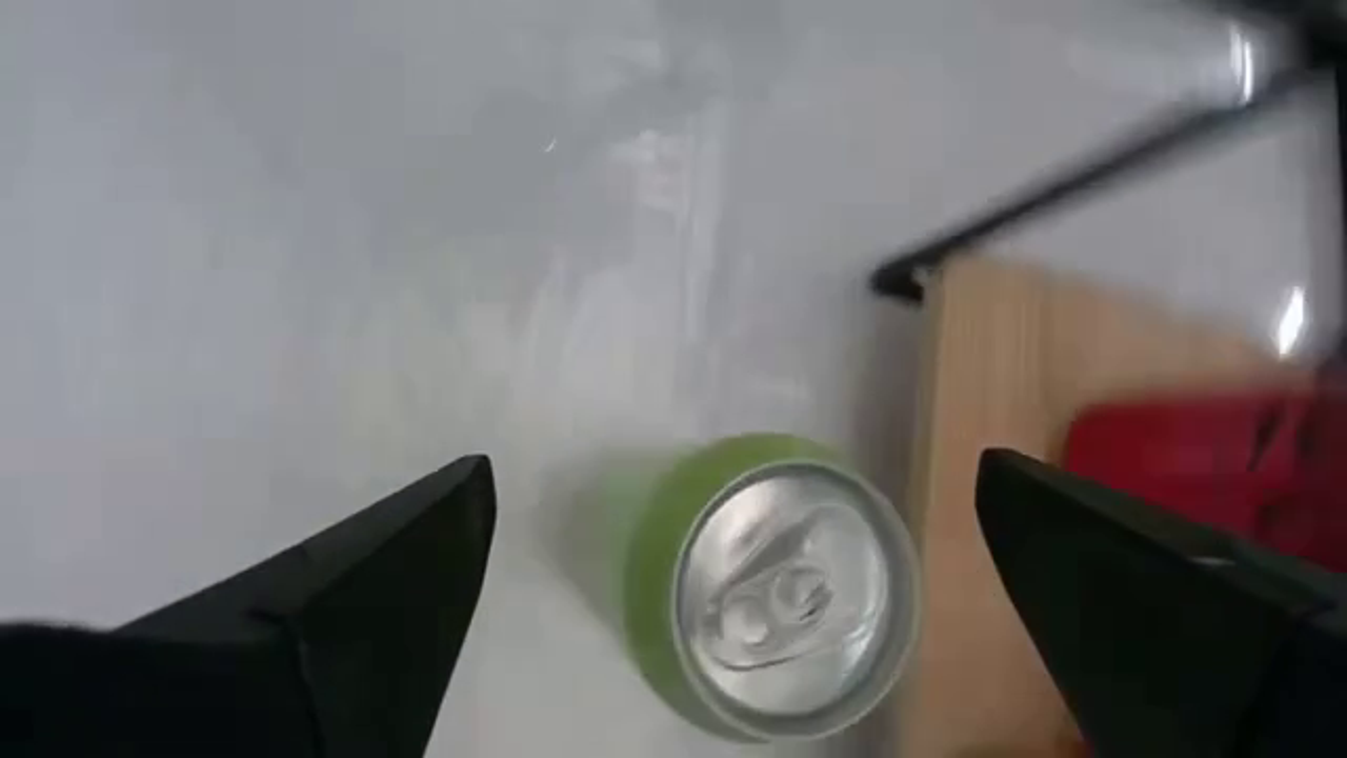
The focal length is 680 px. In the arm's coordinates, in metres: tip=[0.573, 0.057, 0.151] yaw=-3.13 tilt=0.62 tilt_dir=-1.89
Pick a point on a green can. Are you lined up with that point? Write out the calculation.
Green can: pixel (769, 580)
Spot straight below the gripper: (688, 506)
Error right in the picture: about 0.017 m
Error up in the picture: about -0.015 m
Picture right, in the arm's axes = (cos(yaw), sin(yaw)) = (cos(-3.13), sin(-3.13)) = (-1.000, -0.012)
Picture up, in the arm's axes = (-sin(yaw), cos(yaw)) = (0.012, -1.000)
Move = error right * picture right + error up * picture up = 0.017 * (-1.000, -0.012) + (-0.015) * (0.012, -1.000) = (-0.017, 0.015) m
Target = tip + move = (0.573, 0.057) + (-0.017, 0.015) = (0.556, 0.072) m
Distance to move = sqrt((-0.017)^2 + 0.015^2) = 0.023 m
Lined up (within 0.02 m)? 0.023 >= 0.02, so no
